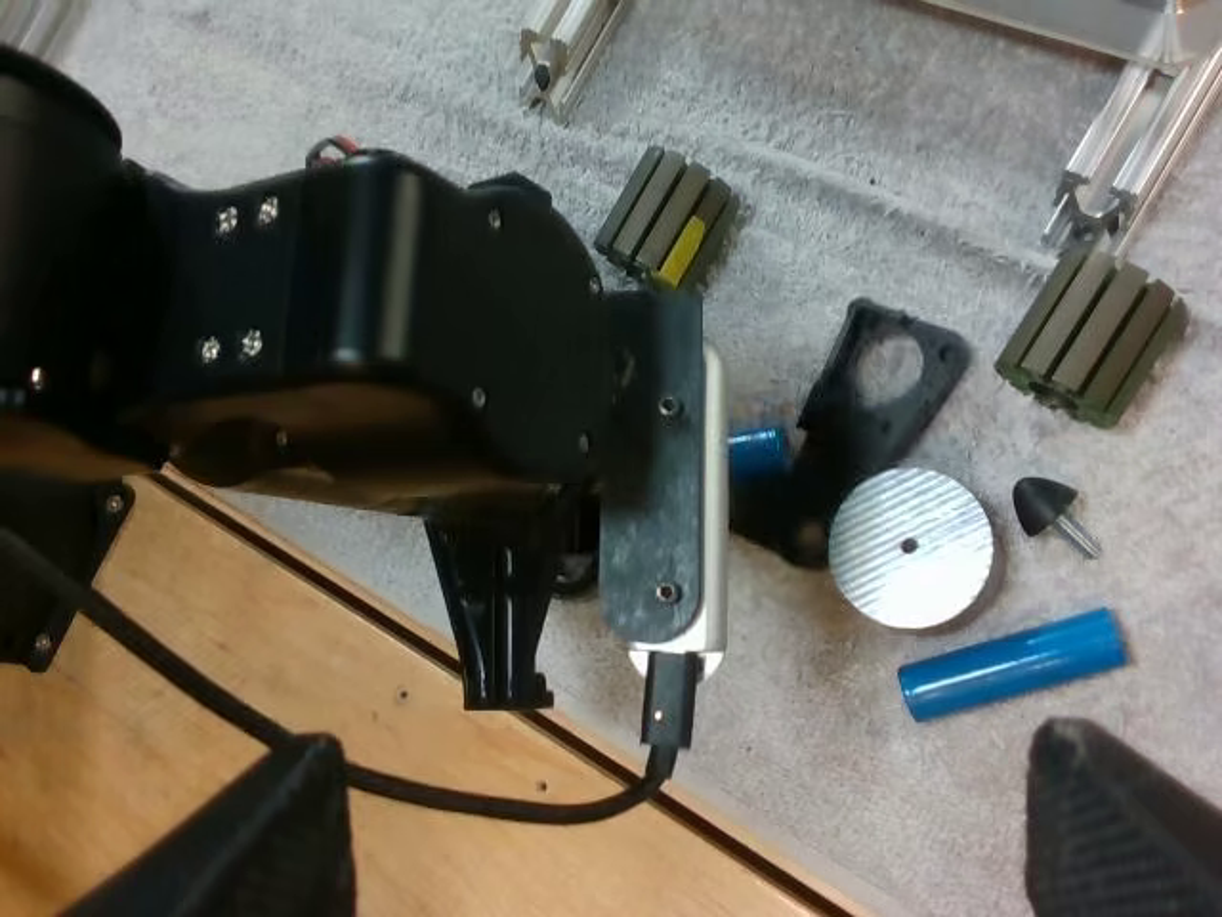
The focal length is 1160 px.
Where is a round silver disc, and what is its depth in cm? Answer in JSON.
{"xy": [909, 543], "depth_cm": 35.9}
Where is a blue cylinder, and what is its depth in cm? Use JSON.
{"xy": [1083, 644], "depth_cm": 34.6}
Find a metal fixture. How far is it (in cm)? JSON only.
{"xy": [566, 33], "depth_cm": 45.9}
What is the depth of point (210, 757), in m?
0.482
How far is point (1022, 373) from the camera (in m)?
0.361
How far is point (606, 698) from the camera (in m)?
0.419
